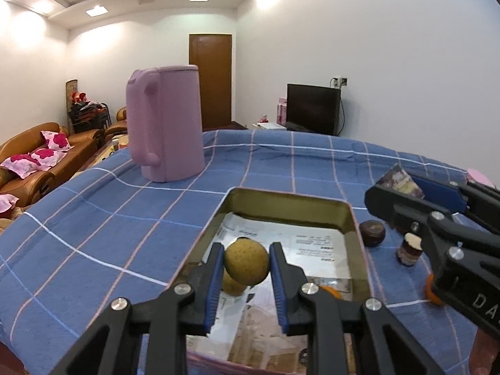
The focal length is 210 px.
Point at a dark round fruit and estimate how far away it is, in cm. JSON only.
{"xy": [373, 233], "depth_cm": 22.5}
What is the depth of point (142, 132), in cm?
28.8
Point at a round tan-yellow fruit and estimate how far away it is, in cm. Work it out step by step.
Location: (247, 262)
Endpoints: (247, 237), (247, 286)
Span in the image = 286 - 237 = 49 px
Actual span ≈ 2.7 cm
Distance from the camera = focal length × actual span / span in the image = 210 × 2.7 / 49 = 11.6 cm
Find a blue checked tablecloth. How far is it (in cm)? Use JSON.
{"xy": [96, 215], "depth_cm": 26.6}
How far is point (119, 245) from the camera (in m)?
0.220
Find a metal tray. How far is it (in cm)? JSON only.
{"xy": [286, 203], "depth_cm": 25.6}
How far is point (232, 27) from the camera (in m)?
3.396
